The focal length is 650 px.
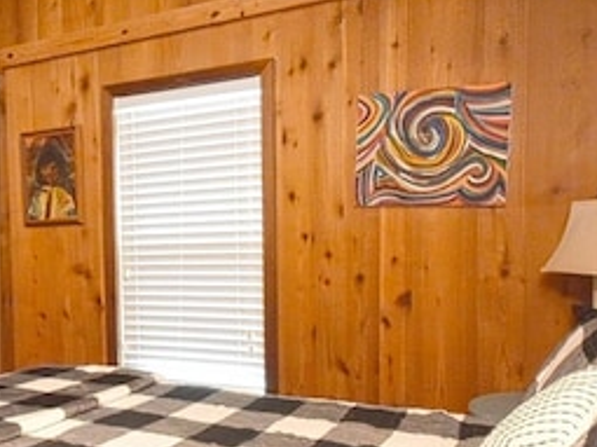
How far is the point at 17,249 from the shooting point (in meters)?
3.44

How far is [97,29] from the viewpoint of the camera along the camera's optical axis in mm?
3302

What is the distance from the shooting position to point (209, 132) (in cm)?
318

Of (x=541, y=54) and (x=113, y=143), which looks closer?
(x=541, y=54)

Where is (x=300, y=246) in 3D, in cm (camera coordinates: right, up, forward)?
(-1, -11, 297)

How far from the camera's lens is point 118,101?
331cm

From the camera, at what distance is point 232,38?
123 inches

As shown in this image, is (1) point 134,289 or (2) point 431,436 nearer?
(2) point 431,436

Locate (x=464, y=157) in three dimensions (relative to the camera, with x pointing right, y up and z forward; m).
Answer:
(0.62, 0.24, 2.78)

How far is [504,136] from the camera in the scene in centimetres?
276

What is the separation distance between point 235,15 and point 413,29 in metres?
0.80

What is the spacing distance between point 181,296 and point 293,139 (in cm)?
94

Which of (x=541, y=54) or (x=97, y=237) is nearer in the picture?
(x=541, y=54)

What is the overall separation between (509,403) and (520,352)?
20.8 inches

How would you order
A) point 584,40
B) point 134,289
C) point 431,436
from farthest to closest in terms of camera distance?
point 134,289 > point 584,40 > point 431,436

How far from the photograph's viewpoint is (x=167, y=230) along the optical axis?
3.22 meters

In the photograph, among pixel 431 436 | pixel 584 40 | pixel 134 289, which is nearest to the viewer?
pixel 431 436

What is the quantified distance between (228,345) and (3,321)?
1375mm

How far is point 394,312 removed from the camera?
9.33 feet

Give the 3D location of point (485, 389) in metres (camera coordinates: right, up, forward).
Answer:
(0.72, -0.68, 2.73)

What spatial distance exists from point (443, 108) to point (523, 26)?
0.40 metres

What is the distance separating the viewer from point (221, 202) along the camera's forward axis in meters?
3.14

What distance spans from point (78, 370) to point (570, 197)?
1951 millimetres
